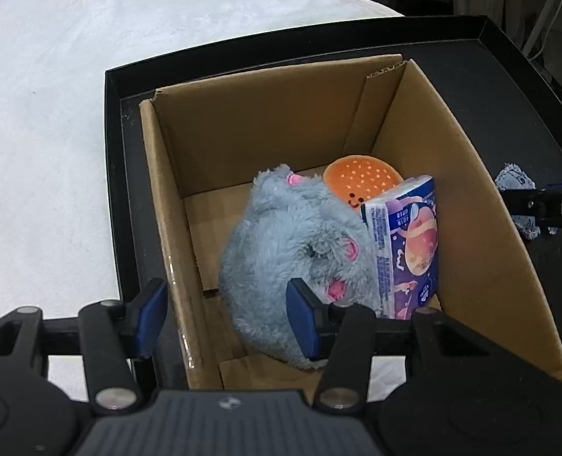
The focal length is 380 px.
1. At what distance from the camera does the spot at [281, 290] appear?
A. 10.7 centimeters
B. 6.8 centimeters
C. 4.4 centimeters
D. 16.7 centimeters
D.
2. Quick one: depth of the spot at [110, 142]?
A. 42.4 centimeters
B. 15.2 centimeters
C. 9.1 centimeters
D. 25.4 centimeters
D.
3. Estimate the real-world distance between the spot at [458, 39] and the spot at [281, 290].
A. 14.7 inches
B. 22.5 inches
A.
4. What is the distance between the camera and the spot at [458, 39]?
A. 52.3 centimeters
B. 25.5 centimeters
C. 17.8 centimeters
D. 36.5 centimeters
D.
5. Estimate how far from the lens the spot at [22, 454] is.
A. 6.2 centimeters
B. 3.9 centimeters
B.
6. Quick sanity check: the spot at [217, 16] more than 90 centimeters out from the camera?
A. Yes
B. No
B.
